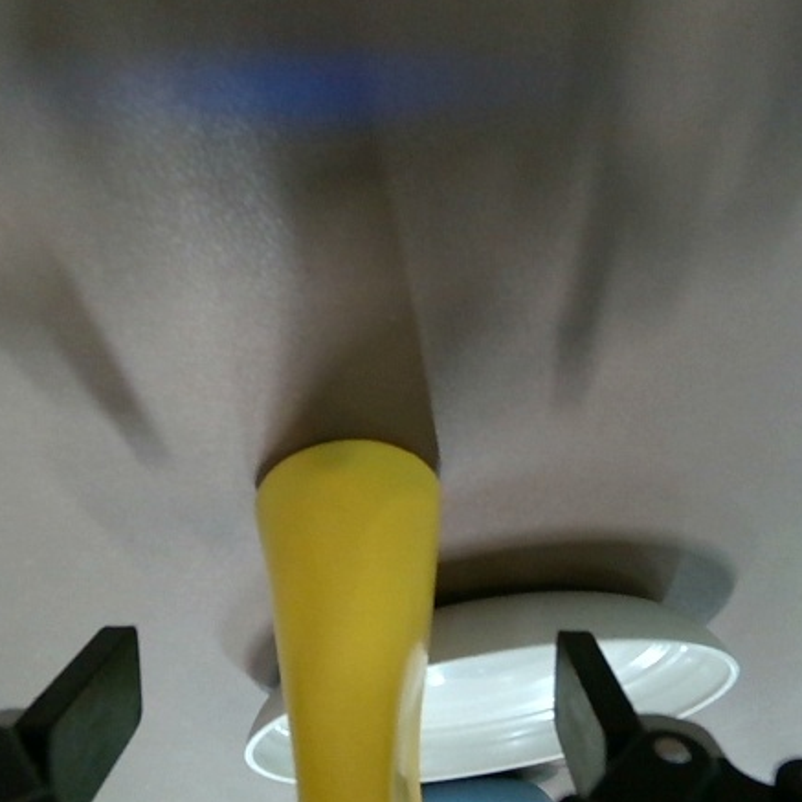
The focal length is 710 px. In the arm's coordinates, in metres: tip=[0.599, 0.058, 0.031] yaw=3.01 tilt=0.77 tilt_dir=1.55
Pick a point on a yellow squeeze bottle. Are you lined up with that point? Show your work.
Yellow squeeze bottle: pixel (347, 512)
Going straight down, the gripper lands at: (344, 507)
Offset right in the picture: about 0.001 m
Offset up in the picture: about 0.029 m
Picture right, in the arm's axes = (cos(yaw), sin(yaw)) = (cos(3.01), sin(3.01)) = (-0.991, 0.131)
Picture up, in the arm's axes = (-sin(yaw), cos(yaw)) = (-0.131, -0.991)
Move = offset right * picture right + offset up * picture up = 0.001 * (-0.991, 0.131) + 0.029 * (-0.131, -0.991) = (-0.005, -0.029) m
Goal = tip + move = (0.599, 0.058) + (-0.005, -0.029) = (0.594, 0.029) m
Length of the move = sqrt((-0.005)^2 + (-0.029)^2) = 0.029 m
Lined up (within 0.02 m)? 0.029 >= 0.02, so no
